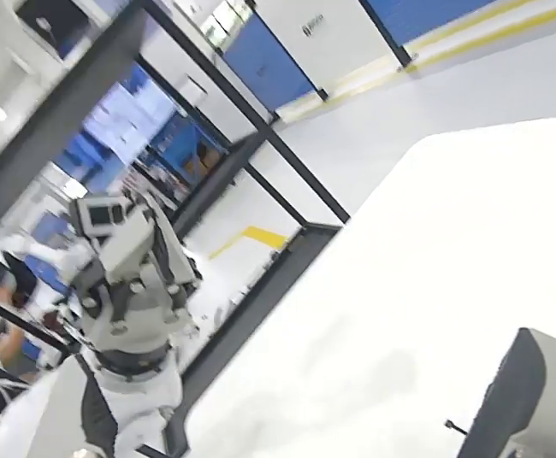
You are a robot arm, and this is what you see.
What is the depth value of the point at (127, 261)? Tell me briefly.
Maybe 26 cm.
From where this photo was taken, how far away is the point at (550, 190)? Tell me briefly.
39 cm or so.
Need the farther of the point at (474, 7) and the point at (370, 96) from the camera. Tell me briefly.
The point at (370, 96), it's more distant.
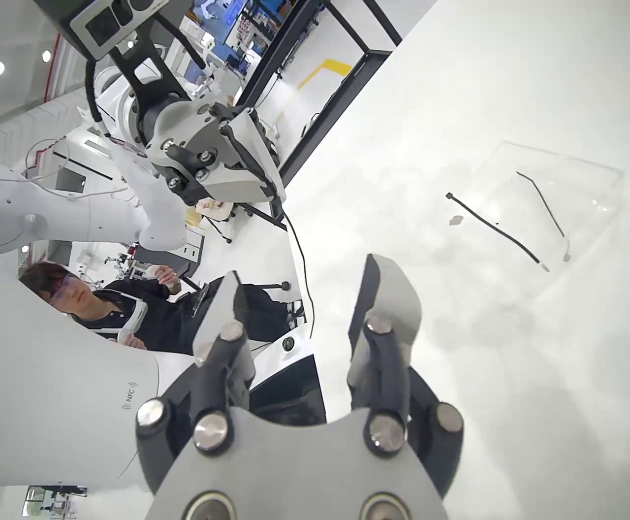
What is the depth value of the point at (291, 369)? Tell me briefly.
Maybe 69 cm.
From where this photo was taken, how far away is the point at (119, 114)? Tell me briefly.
21 cm or so.
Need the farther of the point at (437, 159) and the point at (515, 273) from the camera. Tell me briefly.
The point at (437, 159), it's more distant.
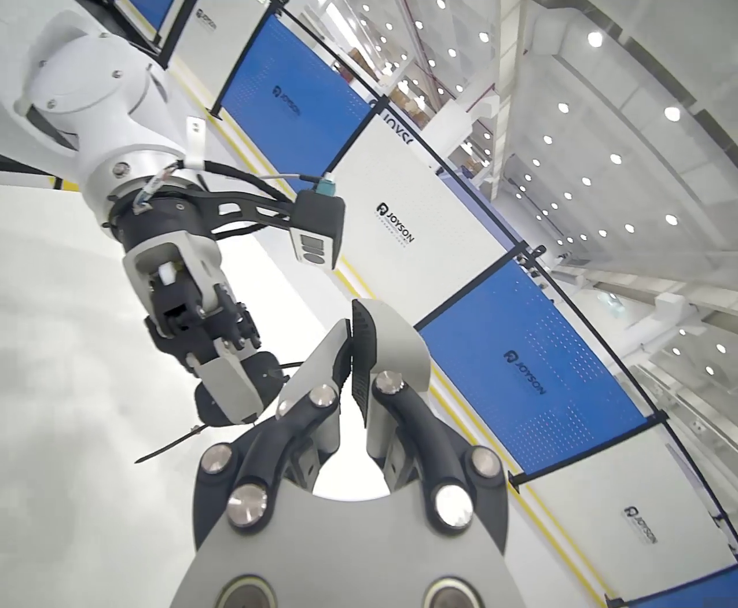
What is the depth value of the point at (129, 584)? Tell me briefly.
Maybe 21 cm.
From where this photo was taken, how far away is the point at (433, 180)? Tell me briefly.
164 cm or so.
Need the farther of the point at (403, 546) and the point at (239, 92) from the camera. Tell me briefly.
The point at (239, 92), it's more distant.
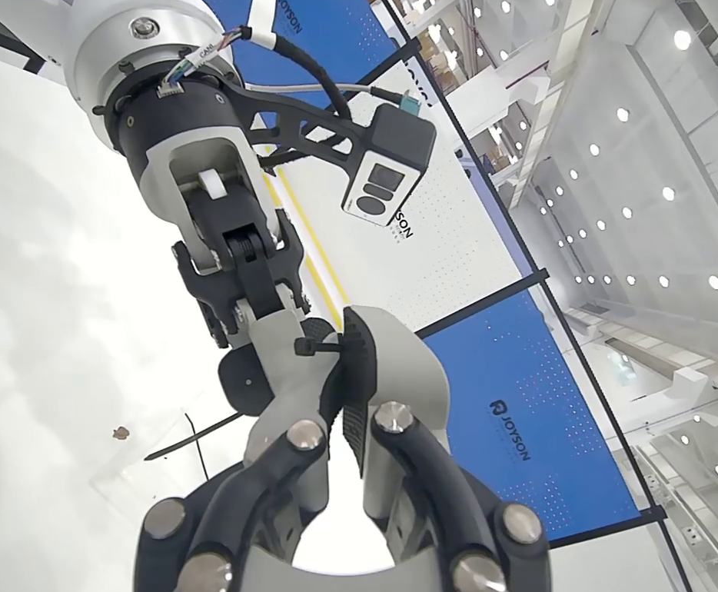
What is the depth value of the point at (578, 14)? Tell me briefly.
Maybe 411 cm.
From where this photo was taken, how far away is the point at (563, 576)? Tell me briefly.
218 cm or so.
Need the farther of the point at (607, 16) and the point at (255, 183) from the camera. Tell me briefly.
The point at (607, 16), it's more distant.
